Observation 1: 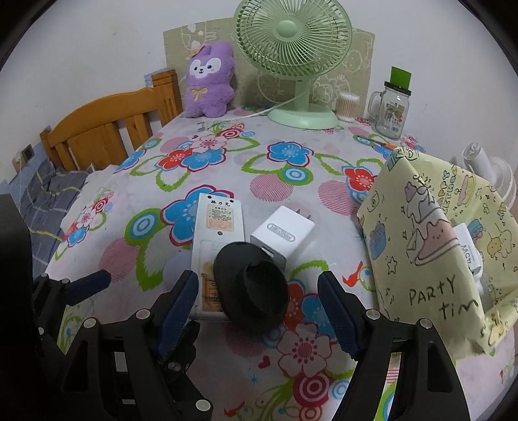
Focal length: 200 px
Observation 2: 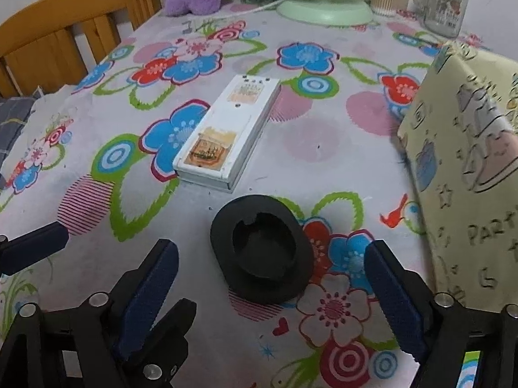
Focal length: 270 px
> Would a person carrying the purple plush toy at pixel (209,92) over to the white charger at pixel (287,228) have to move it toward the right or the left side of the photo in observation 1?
Right.
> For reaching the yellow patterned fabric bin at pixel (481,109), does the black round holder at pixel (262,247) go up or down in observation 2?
Up.
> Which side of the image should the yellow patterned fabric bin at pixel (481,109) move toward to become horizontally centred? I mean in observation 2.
Left.
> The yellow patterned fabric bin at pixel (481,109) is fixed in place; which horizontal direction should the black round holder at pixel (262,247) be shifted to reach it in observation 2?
Right.
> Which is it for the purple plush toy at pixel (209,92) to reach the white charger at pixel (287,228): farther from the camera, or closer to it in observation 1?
Closer.
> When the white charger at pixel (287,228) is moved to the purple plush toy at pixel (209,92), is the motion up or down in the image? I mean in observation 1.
Up.
